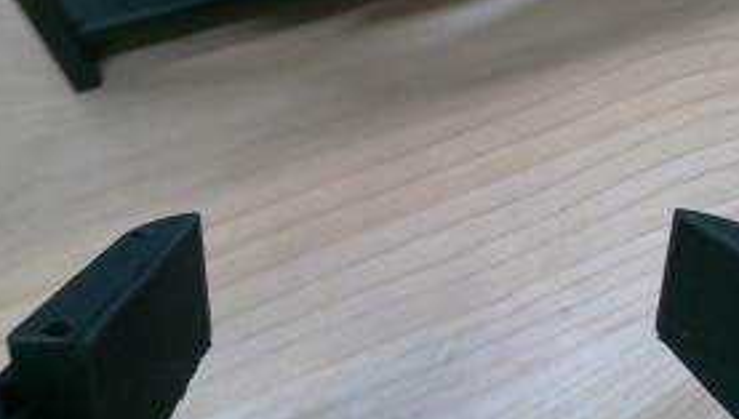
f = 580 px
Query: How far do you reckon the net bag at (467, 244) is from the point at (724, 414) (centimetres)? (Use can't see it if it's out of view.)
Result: can't see it
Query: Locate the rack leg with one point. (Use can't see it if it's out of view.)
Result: (28, 4)
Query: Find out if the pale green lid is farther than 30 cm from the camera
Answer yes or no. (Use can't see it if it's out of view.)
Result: can't see it
